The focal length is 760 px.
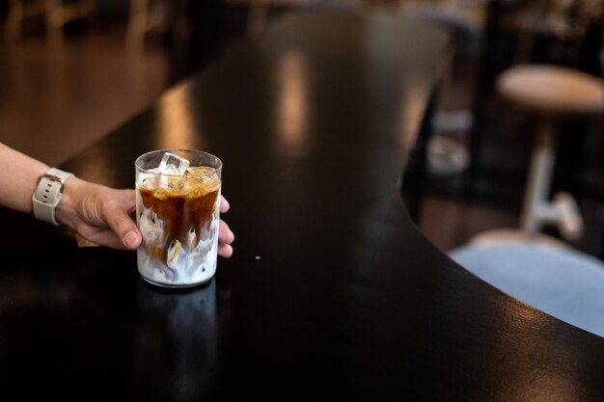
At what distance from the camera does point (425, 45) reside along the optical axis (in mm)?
2650

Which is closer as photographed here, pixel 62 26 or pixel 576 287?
pixel 576 287

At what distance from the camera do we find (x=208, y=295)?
971 millimetres

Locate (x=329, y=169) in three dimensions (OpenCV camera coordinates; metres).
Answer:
(0.05, -0.06, 1.47)

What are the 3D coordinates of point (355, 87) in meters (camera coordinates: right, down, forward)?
(0.15, -0.32, 2.11)

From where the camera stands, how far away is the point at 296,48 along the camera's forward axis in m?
2.48

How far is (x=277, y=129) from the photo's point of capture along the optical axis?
5.54 feet

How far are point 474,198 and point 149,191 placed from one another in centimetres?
328

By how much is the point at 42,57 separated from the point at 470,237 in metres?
3.75

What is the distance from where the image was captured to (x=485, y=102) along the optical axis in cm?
452

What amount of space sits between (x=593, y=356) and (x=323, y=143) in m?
0.84

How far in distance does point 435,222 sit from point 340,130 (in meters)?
2.02

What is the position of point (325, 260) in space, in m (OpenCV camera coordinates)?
(0.03, 0.09, 1.09)

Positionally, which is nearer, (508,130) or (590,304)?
(590,304)

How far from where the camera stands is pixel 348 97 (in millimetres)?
1991

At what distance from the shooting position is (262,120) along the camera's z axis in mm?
1732

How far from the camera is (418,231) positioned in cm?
121

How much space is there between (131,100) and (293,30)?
244cm

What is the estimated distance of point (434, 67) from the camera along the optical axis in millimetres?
2383

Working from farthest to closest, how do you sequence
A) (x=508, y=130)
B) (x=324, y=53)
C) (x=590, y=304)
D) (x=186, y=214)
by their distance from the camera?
(x=508, y=130), (x=324, y=53), (x=590, y=304), (x=186, y=214)

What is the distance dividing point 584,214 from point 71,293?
3.32 meters

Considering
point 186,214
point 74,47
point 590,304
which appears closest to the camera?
point 186,214
